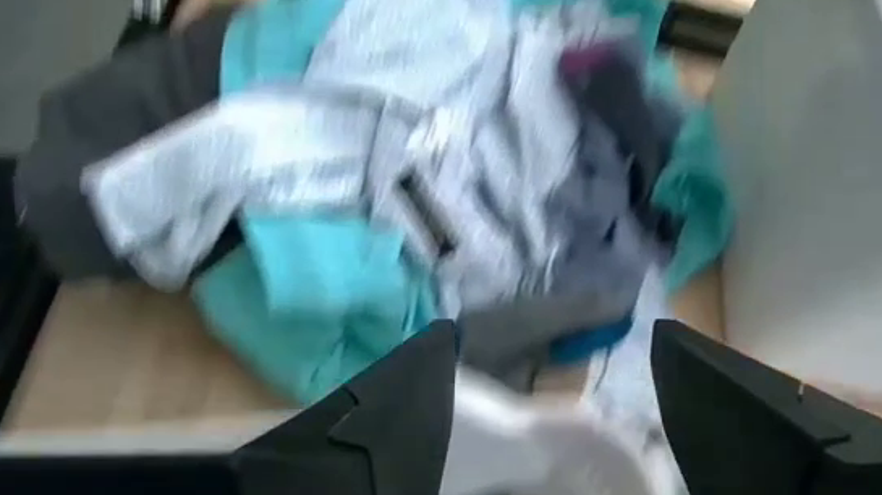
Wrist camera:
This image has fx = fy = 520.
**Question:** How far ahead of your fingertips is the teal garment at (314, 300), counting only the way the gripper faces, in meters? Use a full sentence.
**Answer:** Counting only the direction the gripper points, the teal garment at (314, 300) is ahead of the jaw tips by 0.115 m.

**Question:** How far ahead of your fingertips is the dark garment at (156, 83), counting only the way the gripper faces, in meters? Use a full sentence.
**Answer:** Counting only the direction the gripper points, the dark garment at (156, 83) is ahead of the jaw tips by 0.230 m.

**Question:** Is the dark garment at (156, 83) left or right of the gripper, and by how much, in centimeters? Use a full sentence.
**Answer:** The horizontal offset in the image from the tool tip to the dark garment at (156, 83) is 22.0 cm left.

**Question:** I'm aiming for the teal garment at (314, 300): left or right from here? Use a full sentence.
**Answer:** The teal garment at (314, 300) lies to the gripper's left.

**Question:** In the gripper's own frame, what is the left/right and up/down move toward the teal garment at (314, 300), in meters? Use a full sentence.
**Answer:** The alignment correction needed for the teal garment at (314, 300) in the gripper's own frame is 0.096 m left and 0.042 m down.

